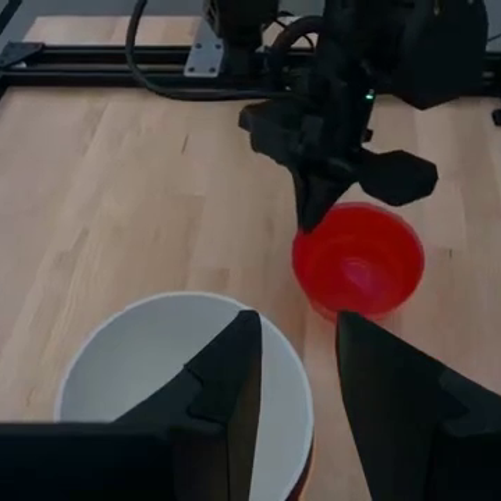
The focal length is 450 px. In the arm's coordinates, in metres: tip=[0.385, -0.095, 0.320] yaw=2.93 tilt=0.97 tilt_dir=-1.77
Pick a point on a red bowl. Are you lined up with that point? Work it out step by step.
Red bowl: pixel (359, 259)
Going straight down, the gripper lands at: (289, 473)
Gap right in the image ≈ 0.080 m
Gap up in the image ≈ 0.210 m
Image right, in the arm's axes = (cos(yaw), sin(yaw)) = (cos(2.93), sin(2.93)) = (-0.978, 0.210)
Image up, in the arm's axes = (-sin(yaw), cos(yaw)) = (-0.210, -0.978)
Move = gap right · image right + gap up · image up = 0.080 · (-0.978, 0.210) + 0.210 · (-0.210, -0.978) = (-0.122, -0.189) m
Target = tip + move = (0.385, -0.095) + (-0.122, -0.189) = (0.263, -0.284) m
Distance to move = √((-0.122)² + (-0.189)²) = 0.225 m
Lined up (within 0.02 m)? 0.225 ≥ 0.02, so no
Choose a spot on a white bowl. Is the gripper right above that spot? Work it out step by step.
White bowl: pixel (137, 352)
Going straight down, the gripper lands at: (289, 473)
Gap right in the image ≈ -0.102 m
Gap up in the image ≈ 0.078 m
Image right, in the arm's axes = (cos(yaw), sin(yaw)) = (cos(2.93), sin(2.93)) = (-0.978, 0.210)
Image up, in the arm's axes = (-sin(yaw), cos(yaw)) = (-0.210, -0.978)
Move = gap right · image right + gap up · image up = -0.102 · (-0.978, 0.210) + 0.078 · (-0.210, -0.978) = (0.083, -0.098) m
Target = tip + move = (0.385, -0.095) + (0.083, -0.098) = (0.468, -0.193) m
Distance to move = √(0.083² + (-0.098)²) = 0.128 m
Lined up (within 0.02 m)? 0.128 ≥ 0.02, so no
